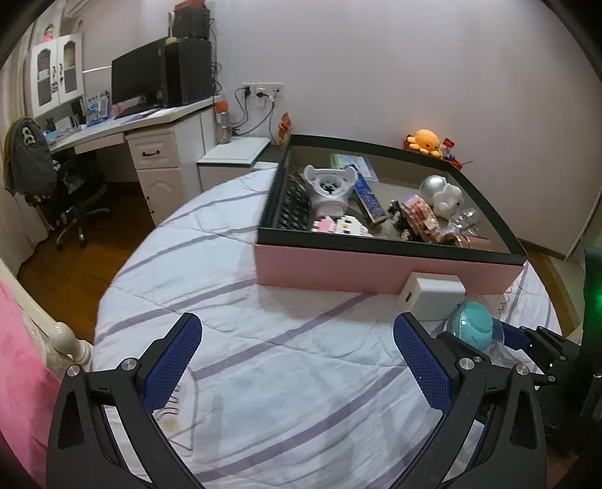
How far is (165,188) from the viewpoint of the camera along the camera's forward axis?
100.5 centimetres

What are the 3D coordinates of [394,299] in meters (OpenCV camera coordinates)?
(0.086, 0.045, 0.185)

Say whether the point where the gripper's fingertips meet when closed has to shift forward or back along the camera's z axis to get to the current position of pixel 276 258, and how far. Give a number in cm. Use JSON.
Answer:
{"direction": "forward", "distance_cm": 4.0}

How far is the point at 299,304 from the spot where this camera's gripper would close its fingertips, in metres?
0.05

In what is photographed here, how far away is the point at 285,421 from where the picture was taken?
113mm

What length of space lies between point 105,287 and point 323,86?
1631 mm

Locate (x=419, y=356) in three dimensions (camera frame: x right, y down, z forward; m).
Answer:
(0.051, 0.044, 0.078)

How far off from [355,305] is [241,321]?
0.297ft

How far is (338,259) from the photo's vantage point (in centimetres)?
16.6

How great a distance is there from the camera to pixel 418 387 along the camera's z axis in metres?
0.13

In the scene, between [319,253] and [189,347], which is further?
[319,253]

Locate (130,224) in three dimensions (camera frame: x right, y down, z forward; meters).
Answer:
(-1.163, -0.165, 1.329)

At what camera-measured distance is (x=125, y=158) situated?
147.4 centimetres

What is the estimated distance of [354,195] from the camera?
25.6cm

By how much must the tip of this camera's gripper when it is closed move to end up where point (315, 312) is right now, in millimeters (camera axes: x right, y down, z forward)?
(16, 15, 44)

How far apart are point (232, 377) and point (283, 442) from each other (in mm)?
55

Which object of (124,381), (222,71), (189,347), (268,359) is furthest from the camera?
(222,71)

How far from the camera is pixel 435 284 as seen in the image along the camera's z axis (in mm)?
155

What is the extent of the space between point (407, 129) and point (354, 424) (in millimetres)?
1437

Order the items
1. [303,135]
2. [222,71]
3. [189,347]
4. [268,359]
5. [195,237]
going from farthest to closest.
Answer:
[222,71], [303,135], [195,237], [268,359], [189,347]

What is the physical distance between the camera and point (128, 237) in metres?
1.23

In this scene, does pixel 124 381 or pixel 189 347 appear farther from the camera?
pixel 189 347

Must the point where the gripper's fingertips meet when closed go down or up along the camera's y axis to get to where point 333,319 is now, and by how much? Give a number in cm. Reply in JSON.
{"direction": "down", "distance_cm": 2.0}

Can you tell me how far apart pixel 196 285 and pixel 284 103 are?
1.28 metres

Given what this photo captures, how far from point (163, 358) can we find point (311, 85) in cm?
136.3

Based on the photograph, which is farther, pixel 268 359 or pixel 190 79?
pixel 190 79

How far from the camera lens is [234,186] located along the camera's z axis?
0.31m
